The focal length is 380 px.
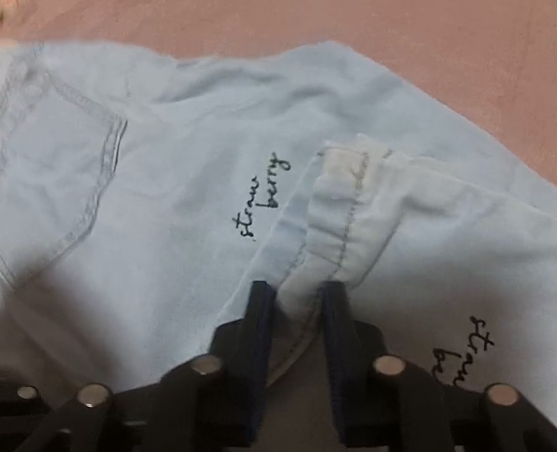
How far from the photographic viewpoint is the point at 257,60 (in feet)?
0.490

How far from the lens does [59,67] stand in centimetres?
18.0

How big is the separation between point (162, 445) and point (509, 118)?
167 millimetres

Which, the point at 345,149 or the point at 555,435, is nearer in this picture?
the point at 555,435

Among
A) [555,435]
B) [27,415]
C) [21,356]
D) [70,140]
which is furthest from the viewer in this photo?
[70,140]

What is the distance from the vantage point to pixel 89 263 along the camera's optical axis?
0.138 meters

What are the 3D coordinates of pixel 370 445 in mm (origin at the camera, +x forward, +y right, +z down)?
(68, 19, 47)

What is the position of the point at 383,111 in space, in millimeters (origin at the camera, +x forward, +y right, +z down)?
(128, 38, -42)

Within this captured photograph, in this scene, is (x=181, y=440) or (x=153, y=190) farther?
(x=153, y=190)

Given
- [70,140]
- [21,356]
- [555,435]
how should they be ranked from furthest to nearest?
[70,140], [21,356], [555,435]

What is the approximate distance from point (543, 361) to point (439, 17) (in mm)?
178

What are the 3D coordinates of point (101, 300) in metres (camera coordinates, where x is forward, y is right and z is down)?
(0.132, -0.069, 0.030)

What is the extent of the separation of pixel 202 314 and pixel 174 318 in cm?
1.1

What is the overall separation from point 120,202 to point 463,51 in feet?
0.576

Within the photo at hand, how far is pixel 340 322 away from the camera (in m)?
0.095

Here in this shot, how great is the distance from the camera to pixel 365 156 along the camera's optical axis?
0.377 feet

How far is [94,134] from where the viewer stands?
15.6 centimetres

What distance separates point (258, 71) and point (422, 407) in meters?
0.136

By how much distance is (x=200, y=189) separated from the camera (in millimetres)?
139

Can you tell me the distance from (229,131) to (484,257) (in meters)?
0.104

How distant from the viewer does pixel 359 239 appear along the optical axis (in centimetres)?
11.3

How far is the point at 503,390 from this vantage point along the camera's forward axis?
2.61 inches
